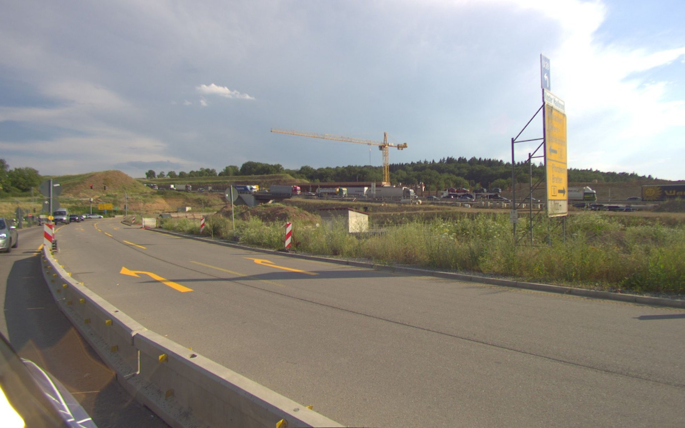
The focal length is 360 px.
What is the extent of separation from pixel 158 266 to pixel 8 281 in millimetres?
3491

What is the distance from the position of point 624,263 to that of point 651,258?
573 mm

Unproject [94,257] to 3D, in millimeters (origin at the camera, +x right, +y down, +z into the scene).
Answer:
(-9249, 1663, 13529)

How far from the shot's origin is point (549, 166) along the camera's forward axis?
959 cm

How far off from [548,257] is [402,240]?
4.22 meters

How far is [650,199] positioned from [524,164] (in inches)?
3346

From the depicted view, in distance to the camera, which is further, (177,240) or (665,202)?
(665,202)

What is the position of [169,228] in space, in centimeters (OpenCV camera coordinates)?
(-1462, 137, 3102)

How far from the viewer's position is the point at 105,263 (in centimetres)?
1171

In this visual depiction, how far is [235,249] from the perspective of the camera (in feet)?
55.7

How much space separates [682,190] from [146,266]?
307ft

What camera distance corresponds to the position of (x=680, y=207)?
59346mm

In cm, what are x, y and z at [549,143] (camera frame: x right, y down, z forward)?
(575, -183, 964)

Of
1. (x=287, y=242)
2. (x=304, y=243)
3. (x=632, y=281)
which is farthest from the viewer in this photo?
(x=304, y=243)

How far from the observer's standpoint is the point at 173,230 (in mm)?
28535

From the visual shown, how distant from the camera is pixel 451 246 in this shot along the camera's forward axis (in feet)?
38.4

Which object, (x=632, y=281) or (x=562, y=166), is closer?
(x=632, y=281)

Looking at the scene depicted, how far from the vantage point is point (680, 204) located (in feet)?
196

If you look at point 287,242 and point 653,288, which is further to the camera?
point 287,242

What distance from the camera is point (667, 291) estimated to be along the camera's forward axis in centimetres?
672

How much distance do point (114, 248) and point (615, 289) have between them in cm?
1911

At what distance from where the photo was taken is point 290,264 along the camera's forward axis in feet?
38.5

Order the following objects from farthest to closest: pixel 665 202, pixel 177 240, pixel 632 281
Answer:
pixel 665 202 → pixel 177 240 → pixel 632 281
